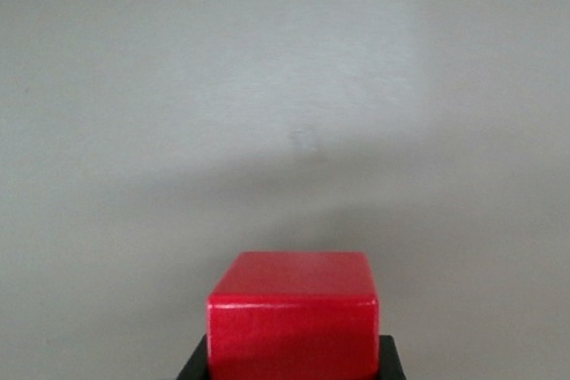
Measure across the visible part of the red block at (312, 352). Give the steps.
Physical span ≈ 5.0 cm
Edge pixels: (209, 352), (377, 352)
Span in the image = 377 - 209 = 168 px
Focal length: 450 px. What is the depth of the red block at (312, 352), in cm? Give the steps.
Distance from the camera = focal length * physical span / span in the image = 450 * 5.0 / 168 = 13.4 cm
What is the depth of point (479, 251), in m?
0.36
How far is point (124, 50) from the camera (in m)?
0.32
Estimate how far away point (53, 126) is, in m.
0.32
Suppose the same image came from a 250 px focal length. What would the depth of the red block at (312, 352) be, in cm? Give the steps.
Distance from the camera = focal length * physical span / span in the image = 250 * 5.0 / 168 = 7.4 cm
